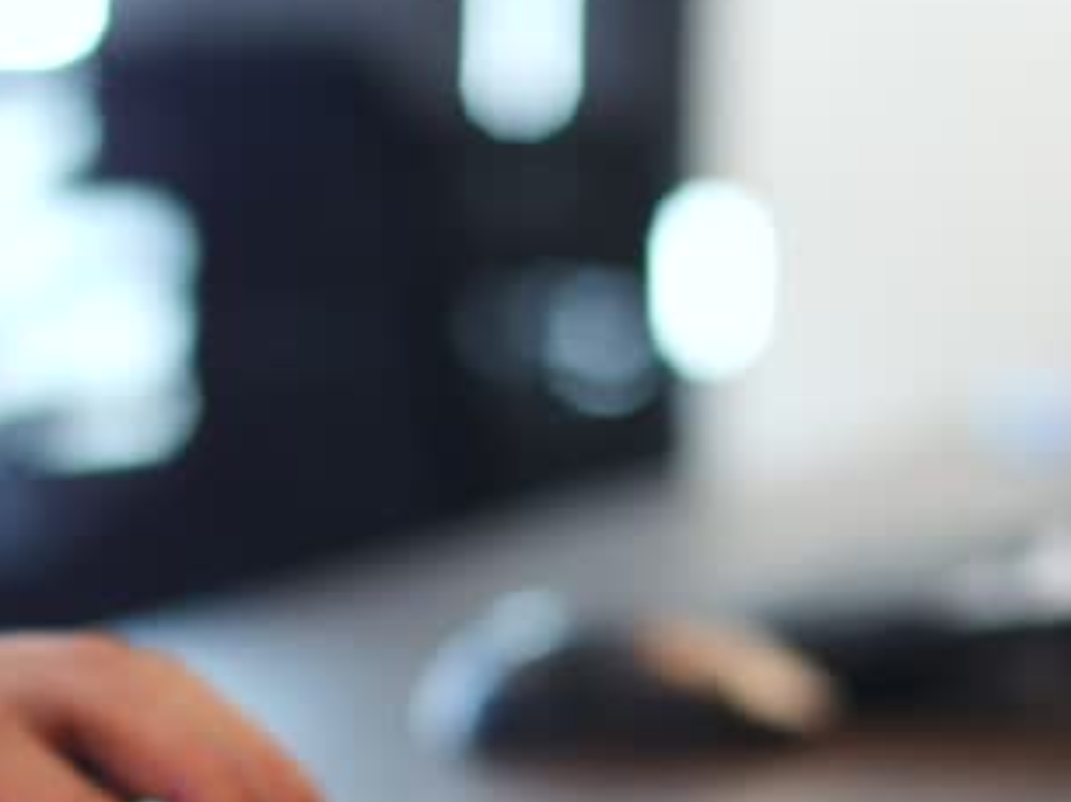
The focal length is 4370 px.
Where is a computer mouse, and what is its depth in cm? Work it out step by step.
Position in the image: (617, 684)
Endpoints: (425, 681), (838, 695)
Size in pixels = √((838 − 425)² + (695 − 681)²) = 413 px
Actual size ≈ 10.5 cm
Depth = focal length × actual size / size in pixels = 4370 × 10.5 / 413 = 111.1 cm
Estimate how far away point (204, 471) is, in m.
1.543
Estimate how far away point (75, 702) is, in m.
0.798
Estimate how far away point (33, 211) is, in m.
1.340
